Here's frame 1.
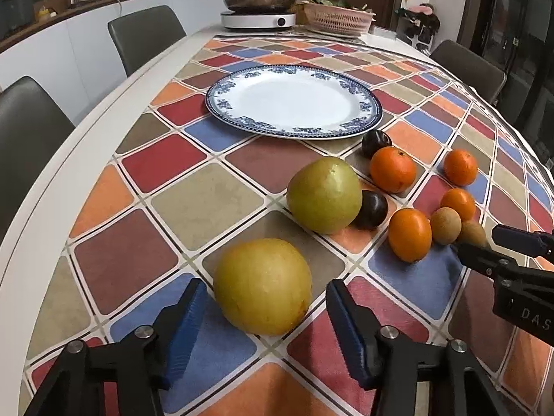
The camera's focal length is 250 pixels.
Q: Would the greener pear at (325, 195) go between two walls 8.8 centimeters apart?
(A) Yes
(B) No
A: A
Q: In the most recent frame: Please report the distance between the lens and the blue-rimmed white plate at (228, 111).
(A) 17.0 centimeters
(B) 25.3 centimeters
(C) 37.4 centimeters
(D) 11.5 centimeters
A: B
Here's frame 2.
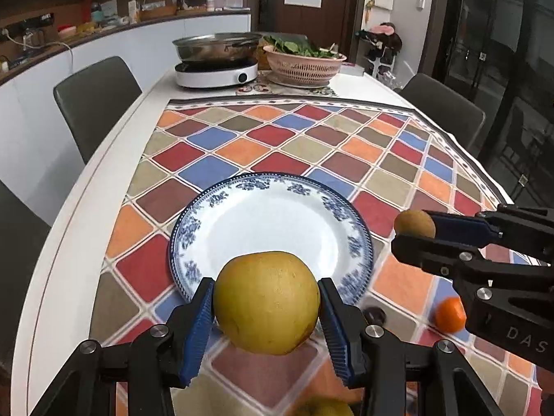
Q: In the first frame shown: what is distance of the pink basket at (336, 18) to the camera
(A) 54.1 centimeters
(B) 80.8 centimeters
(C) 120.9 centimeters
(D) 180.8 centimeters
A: A
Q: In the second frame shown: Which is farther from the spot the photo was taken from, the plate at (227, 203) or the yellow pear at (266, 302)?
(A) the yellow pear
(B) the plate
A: B
